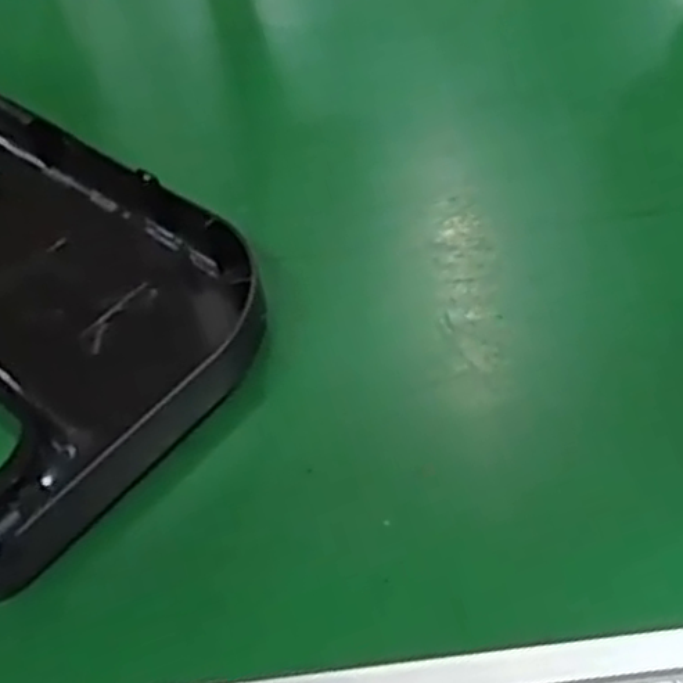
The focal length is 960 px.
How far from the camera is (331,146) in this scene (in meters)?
0.747

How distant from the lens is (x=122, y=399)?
57.9 cm

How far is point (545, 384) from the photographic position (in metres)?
0.685

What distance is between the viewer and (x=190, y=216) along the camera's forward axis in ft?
1.855

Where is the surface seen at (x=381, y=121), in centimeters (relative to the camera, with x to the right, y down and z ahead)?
(3.4, -17.8, 75.9)

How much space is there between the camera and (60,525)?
0.479m

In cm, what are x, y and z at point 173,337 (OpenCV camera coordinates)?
(-9.9, -0.5, 60.3)

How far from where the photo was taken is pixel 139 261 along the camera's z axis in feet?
2.020

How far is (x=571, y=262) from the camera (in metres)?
0.669

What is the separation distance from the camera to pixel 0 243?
0.620 meters

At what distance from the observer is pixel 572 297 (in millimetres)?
669

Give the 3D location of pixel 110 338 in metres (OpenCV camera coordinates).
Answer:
(-0.134, -0.004, 0.593)
